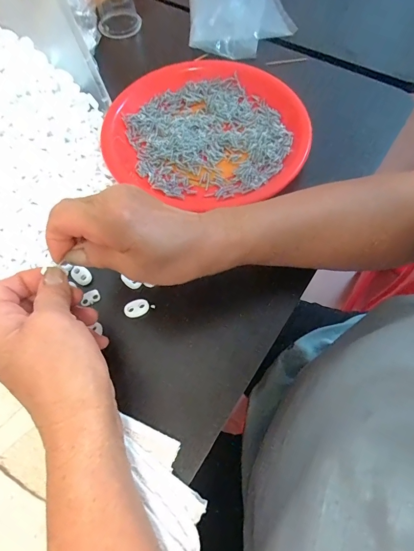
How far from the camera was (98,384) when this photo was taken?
0.20 meters

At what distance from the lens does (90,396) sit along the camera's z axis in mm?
194

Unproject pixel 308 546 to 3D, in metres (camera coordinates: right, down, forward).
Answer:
(0.065, 0.174, 0.215)

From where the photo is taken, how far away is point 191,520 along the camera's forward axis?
0.806ft

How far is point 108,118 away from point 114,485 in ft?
1.20

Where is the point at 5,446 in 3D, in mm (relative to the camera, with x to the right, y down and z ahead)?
(-154, 131, 256)

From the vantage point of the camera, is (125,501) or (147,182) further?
(147,182)

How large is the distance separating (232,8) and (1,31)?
32.5cm

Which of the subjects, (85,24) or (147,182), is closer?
(147,182)

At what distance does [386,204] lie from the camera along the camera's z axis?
0.29 m

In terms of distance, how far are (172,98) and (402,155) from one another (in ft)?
4.14

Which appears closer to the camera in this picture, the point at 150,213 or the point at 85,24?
the point at 150,213

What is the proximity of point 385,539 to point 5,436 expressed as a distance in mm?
265

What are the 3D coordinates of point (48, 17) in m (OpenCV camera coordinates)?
(-0.158, -0.258, 0.335)

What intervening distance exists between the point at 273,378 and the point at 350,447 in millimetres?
212

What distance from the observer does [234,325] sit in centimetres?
45.1

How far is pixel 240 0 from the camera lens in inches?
20.35

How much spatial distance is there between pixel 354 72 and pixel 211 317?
378 millimetres

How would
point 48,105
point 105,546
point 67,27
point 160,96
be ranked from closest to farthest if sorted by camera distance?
point 105,546, point 67,27, point 48,105, point 160,96

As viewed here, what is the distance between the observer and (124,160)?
0.38 metres

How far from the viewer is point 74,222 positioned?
8.79 inches

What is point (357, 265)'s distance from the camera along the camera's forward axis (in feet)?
0.97

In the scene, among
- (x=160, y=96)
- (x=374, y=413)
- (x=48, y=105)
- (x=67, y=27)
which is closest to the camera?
(x=374, y=413)
